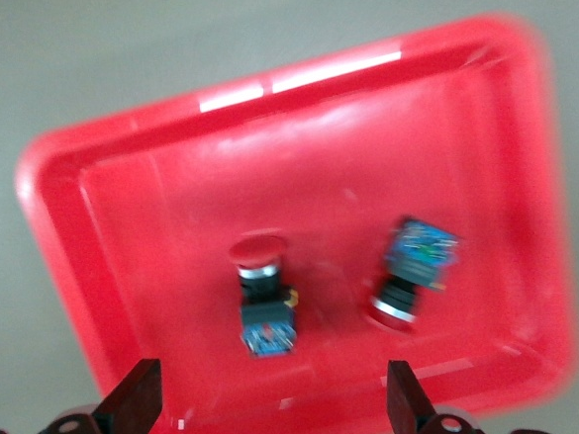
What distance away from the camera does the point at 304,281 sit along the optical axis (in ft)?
0.957

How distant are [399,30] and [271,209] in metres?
0.149

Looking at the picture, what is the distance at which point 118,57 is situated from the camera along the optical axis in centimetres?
26.3

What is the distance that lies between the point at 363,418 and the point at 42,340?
0.868 ft

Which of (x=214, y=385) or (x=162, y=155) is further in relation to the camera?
(x=214, y=385)

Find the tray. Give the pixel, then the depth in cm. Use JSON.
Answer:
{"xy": [179, 201], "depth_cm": 28.0}

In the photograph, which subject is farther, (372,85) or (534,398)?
(534,398)

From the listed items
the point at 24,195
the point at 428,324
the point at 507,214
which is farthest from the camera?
the point at 428,324

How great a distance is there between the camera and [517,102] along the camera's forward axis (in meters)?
0.238

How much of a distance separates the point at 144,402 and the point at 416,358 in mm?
235

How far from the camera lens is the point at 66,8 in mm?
258

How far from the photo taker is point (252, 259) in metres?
0.286

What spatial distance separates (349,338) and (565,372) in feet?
0.516

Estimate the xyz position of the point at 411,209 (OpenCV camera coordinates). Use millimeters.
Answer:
(89, -6, 277)

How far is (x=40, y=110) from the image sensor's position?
272mm

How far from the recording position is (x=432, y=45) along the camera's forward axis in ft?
0.744

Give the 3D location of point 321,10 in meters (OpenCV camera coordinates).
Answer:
(0.021, -0.137, 0.254)

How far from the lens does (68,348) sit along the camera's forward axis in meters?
0.311
